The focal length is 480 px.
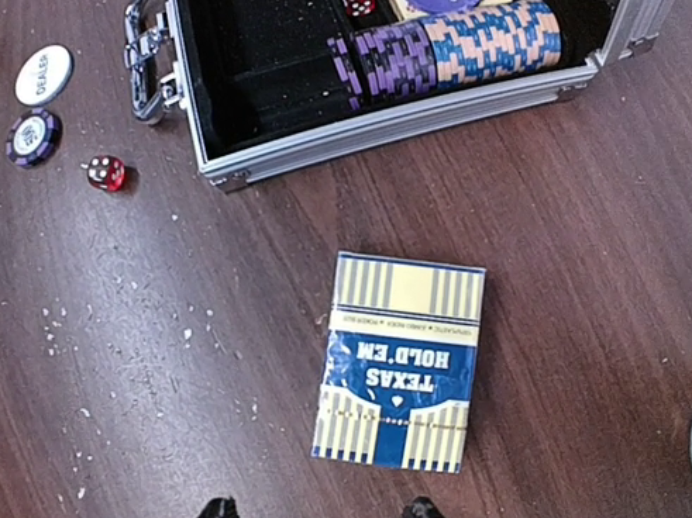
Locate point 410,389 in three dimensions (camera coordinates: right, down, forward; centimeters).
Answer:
(2.8, 5.5, 19.7)

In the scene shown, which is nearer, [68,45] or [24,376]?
[24,376]

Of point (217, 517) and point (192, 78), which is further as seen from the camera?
point (192, 78)

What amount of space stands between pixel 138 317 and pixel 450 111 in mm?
187

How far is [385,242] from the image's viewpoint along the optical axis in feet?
0.758

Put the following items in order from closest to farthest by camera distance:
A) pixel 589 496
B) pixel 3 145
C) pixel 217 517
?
pixel 217 517, pixel 589 496, pixel 3 145

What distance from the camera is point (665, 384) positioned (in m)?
0.208

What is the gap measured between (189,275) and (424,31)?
0.165 meters

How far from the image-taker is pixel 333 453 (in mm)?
193

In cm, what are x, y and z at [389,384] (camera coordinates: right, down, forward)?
(1.9, 5.3, 19.7)

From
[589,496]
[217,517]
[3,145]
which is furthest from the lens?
[3,145]

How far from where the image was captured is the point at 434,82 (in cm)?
21.3

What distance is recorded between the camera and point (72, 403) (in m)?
0.223

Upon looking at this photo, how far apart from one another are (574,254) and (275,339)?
15.5 centimetres

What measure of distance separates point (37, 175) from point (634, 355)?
0.357 meters

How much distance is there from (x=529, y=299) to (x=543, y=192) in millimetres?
56

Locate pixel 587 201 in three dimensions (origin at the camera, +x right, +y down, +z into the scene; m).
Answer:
(0.127, -0.030, 0.230)

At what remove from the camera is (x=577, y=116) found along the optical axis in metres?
0.239

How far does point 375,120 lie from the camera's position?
0.688ft

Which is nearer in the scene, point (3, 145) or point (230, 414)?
point (230, 414)

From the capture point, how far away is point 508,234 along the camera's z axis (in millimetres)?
229

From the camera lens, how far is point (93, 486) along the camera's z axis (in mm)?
213

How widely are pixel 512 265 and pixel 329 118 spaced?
112 millimetres
